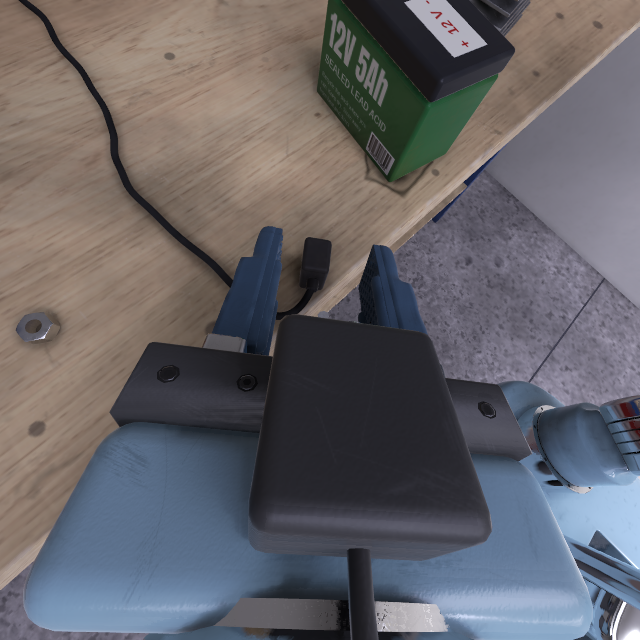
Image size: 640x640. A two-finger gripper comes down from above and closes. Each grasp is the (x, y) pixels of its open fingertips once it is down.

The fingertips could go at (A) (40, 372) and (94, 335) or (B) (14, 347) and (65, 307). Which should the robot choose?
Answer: B

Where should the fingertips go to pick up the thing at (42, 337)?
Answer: [[22, 360], [61, 298]]

